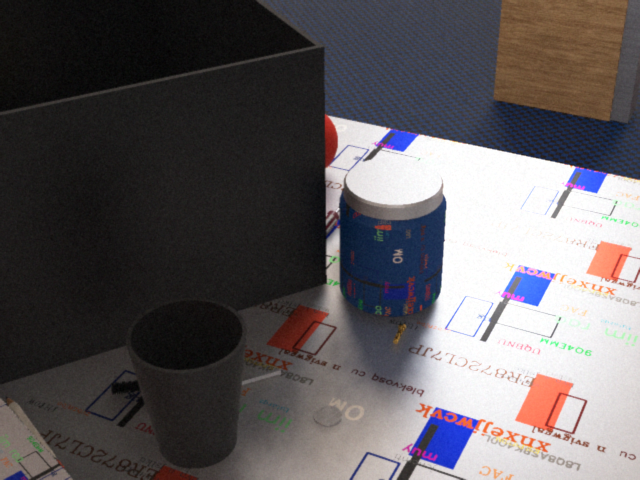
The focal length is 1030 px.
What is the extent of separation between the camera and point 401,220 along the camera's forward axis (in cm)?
80.6

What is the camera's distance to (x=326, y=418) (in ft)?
2.475

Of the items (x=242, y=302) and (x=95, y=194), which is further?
(x=242, y=302)

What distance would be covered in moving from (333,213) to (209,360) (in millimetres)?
277

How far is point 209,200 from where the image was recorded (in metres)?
0.800

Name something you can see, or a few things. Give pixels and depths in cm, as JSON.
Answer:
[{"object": "jar", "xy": [392, 236], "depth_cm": 80.8}]

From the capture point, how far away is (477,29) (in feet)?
11.389

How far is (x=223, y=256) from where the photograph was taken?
0.833 m

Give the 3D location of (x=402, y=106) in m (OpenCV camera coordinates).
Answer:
(0.239, -0.386, 2.983)

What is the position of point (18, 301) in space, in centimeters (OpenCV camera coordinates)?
(-22.4, 4.6, 76.5)

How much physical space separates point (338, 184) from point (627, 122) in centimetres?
202.2

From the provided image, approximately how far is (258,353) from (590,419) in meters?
0.259

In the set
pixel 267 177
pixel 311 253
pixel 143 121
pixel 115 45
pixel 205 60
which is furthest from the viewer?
pixel 115 45

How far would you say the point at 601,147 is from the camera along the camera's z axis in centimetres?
275.8

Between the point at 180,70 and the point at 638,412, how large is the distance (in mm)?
602

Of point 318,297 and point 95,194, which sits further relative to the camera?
point 318,297

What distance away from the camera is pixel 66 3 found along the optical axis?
3.542 ft

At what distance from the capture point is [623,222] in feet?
3.207
